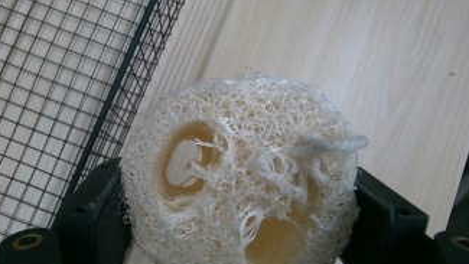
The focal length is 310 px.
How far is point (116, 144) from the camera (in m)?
0.232
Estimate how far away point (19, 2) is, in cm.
23.7
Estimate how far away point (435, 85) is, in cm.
24.7
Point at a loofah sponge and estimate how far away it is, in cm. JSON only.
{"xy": [243, 222], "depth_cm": 7.6}
